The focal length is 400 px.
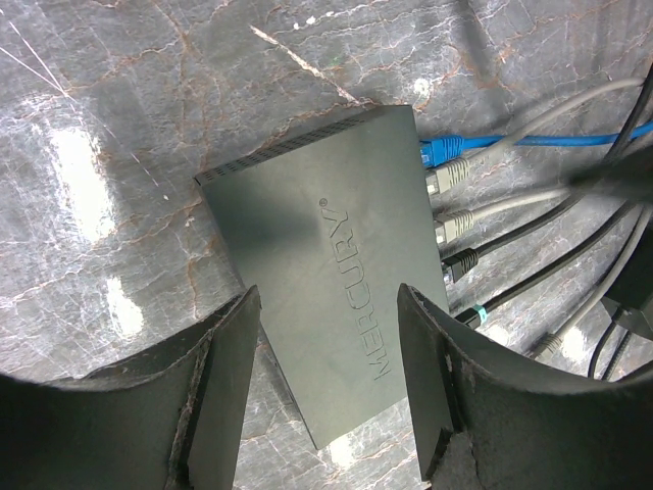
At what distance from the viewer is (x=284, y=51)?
17.3 cm

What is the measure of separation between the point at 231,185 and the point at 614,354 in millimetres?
400

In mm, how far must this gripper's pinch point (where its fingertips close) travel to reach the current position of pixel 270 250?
37

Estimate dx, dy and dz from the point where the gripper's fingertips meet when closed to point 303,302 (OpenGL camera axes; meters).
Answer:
(-0.012, -0.007, -0.037)

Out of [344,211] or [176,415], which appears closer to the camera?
[176,415]

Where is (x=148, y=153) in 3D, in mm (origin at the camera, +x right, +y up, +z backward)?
(-76, 38, -164)

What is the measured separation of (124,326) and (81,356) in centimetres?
2.2

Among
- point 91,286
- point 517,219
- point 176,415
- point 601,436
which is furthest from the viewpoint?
point 517,219

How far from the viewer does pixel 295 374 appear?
0.20m

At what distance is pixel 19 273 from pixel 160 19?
114 mm

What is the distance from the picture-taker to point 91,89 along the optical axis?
5.87 inches

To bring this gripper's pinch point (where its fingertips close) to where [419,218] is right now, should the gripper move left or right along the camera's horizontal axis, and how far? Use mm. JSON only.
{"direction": "right", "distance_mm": 45}

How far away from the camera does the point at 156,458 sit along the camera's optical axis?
0.07 m

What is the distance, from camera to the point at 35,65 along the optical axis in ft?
0.46

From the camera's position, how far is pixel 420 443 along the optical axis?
0.11m

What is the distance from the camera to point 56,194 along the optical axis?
155 mm

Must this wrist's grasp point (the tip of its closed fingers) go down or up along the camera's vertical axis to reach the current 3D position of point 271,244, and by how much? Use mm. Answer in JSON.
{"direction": "up", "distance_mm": 19}

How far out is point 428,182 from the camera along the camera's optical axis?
0.672 feet

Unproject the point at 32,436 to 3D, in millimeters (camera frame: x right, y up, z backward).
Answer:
(-32, -20, -42)

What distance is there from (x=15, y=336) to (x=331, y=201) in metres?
0.14

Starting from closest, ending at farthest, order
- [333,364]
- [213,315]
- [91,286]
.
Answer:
[213,315] → [91,286] → [333,364]

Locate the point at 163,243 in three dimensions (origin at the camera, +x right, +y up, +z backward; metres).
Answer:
(-0.075, 0.001, -0.177)

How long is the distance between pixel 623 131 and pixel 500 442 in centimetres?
27.6

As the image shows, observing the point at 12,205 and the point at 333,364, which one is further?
the point at 333,364

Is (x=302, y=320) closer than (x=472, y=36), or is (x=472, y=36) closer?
(x=302, y=320)

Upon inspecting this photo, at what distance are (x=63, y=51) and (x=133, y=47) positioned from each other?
0.91 inches

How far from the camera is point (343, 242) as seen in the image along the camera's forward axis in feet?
0.61
